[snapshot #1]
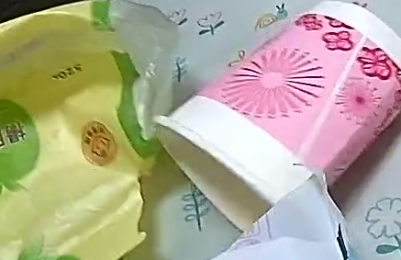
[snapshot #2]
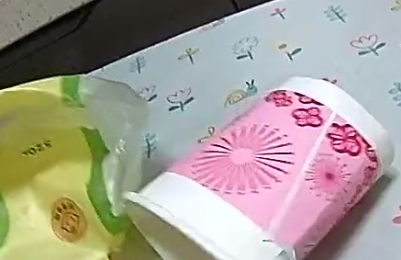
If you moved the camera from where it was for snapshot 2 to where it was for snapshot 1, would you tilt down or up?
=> Down.
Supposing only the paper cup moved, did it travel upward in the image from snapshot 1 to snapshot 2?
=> No.
